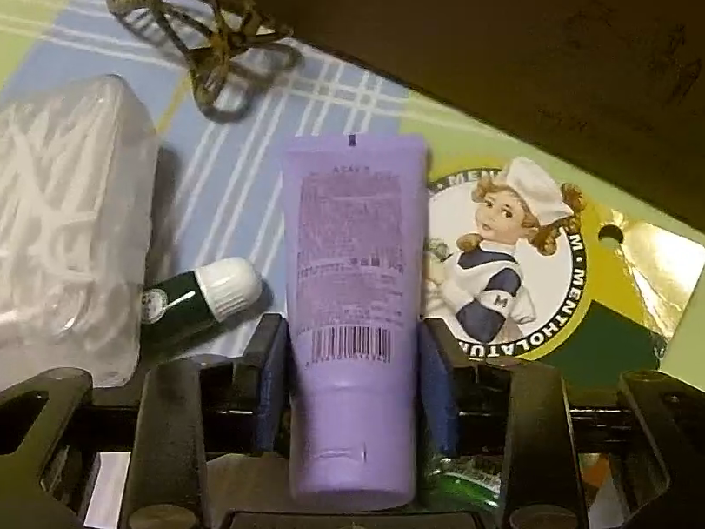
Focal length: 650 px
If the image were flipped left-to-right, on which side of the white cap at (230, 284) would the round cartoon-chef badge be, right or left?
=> Left
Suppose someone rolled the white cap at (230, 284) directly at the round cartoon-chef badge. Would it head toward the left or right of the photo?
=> Right
